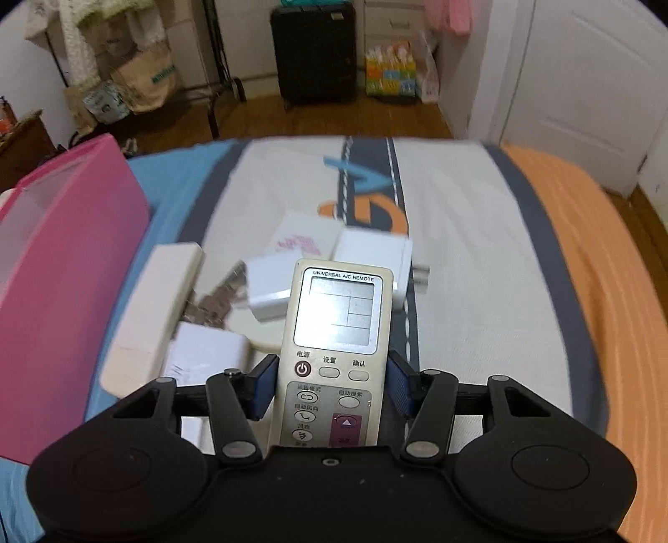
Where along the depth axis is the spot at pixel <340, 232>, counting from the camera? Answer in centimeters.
25.1
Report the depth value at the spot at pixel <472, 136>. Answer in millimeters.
1003
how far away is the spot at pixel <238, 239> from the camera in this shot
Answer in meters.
0.270
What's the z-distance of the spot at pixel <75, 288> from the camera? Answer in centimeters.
19.1
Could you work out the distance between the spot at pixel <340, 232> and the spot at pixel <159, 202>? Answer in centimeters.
23.1
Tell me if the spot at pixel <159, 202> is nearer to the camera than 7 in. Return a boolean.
False
